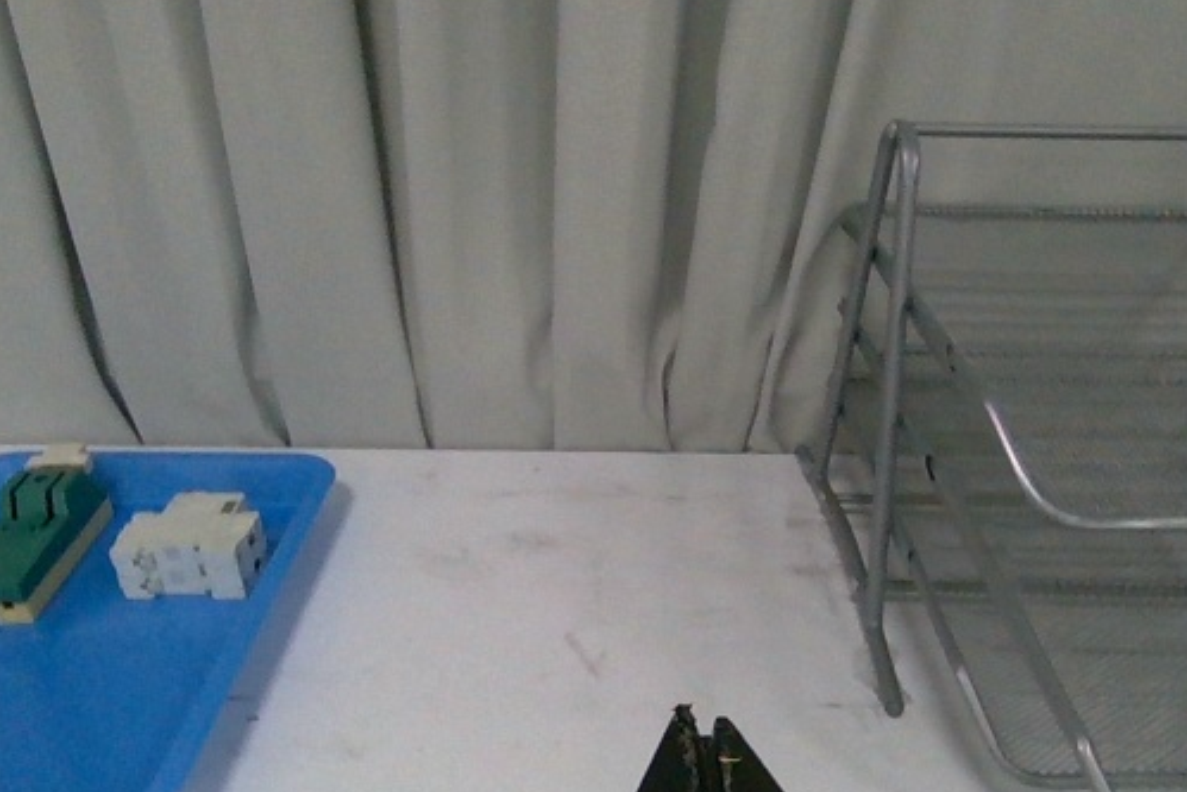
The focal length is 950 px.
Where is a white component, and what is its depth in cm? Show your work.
Location: (189, 550)
Edges: (115, 543), (265, 547)
Size in the image = sqrt((265 - 115)**2 + (547 - 543)**2) = 150 px
Actual size ~ 8.2 cm
Depth = focal length * actual size / size in the image = 950 * 8.2 / 150 = 51.9 cm
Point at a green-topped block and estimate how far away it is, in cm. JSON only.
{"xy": [29, 545], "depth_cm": 54.9}
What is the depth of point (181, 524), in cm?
55.2
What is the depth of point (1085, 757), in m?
0.333
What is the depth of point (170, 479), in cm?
64.6
